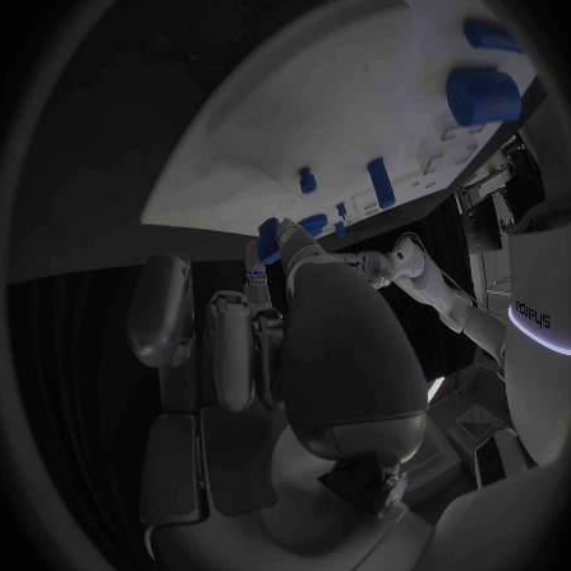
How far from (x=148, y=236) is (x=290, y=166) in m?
0.176

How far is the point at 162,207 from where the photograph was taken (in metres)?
0.126

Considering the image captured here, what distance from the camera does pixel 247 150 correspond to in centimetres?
9.1

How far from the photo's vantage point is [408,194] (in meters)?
0.255

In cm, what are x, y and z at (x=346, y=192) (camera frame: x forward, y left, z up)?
(22.2, -8.7, 10.7)

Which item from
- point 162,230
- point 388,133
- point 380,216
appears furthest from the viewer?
point 380,216

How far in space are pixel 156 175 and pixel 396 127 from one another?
0.185m

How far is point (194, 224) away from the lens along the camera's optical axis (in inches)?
6.95

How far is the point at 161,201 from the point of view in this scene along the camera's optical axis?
118 mm

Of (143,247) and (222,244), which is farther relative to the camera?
(222,244)

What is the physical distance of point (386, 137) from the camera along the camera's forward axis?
10.2 centimetres

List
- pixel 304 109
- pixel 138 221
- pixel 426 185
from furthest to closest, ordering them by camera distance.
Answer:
pixel 426 185 → pixel 138 221 → pixel 304 109

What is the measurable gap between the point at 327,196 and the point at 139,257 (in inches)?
10.45

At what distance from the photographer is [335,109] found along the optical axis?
76mm

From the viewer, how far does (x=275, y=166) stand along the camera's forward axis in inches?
4.51

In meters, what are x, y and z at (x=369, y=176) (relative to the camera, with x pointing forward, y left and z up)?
(0.159, -0.091, 0.095)

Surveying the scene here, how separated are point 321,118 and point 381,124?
1.95 inches

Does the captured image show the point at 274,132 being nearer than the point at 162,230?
Yes

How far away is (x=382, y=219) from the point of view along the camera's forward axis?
1.455 ft

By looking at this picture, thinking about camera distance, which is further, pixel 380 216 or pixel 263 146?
pixel 380 216

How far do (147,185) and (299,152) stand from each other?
12.1 cm

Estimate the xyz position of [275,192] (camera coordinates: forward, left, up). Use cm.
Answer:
(17.5, 1.1, 8.1)

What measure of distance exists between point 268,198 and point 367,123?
12.1cm
